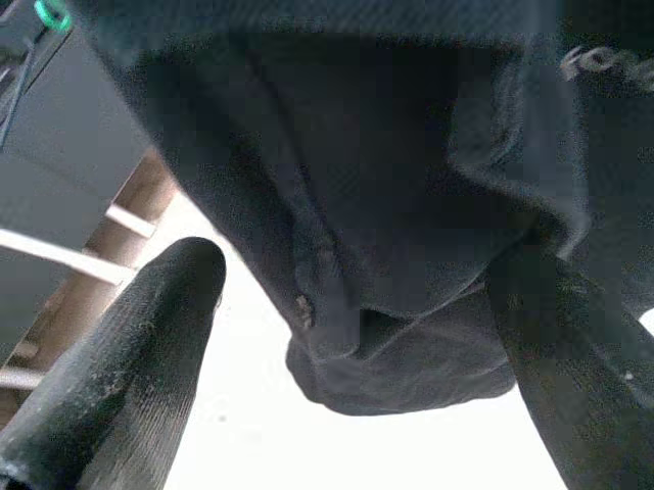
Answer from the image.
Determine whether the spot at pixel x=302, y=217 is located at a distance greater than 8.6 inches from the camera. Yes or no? no
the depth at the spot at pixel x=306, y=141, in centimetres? 7.7 centimetres
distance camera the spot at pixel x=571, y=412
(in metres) 0.065 metres
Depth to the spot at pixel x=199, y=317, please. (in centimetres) 8.1 centimetres
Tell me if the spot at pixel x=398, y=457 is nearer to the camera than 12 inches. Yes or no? no
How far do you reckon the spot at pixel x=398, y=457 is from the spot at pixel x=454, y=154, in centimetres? 72.4 centimetres
